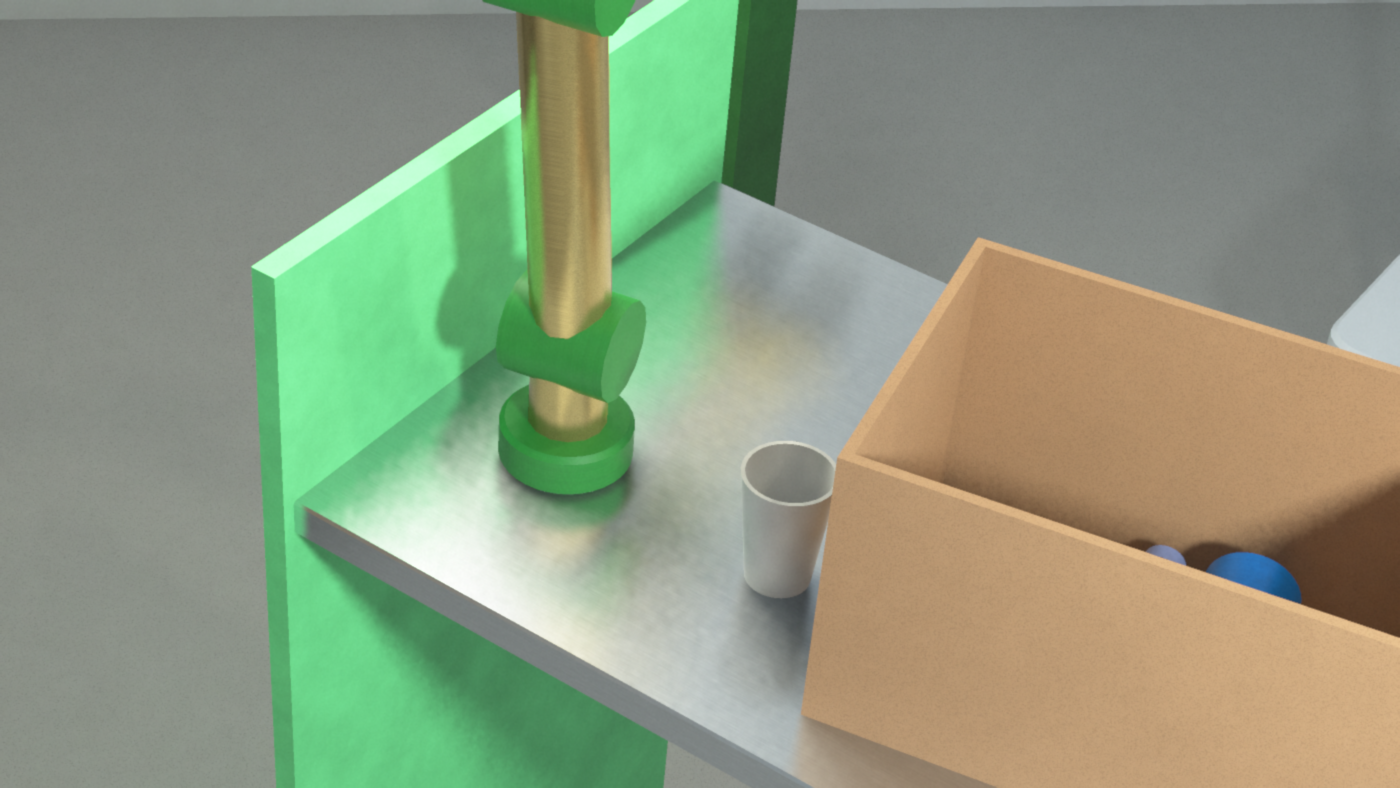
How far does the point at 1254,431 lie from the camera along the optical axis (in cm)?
166.7

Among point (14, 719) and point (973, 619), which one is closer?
point (973, 619)

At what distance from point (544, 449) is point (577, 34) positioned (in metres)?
0.354

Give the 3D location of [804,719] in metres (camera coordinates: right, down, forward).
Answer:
(0.068, 0.212, 1.625)

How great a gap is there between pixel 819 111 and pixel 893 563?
2.479 meters

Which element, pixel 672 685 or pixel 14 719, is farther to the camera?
pixel 14 719

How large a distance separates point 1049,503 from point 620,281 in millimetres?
410

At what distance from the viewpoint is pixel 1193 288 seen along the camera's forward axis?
3.638 m

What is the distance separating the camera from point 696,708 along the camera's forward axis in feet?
5.334

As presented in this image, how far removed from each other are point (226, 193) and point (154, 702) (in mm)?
1022

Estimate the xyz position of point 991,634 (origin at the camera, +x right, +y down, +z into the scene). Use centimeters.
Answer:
(17.7, 14.6, 152.0)

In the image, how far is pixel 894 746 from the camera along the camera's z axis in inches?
63.36

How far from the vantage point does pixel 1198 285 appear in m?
3.645

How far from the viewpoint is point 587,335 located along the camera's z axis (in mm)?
1705

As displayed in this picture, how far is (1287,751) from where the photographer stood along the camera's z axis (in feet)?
4.839

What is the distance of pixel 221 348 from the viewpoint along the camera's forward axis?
132.41 inches

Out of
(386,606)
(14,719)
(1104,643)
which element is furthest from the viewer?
(14,719)
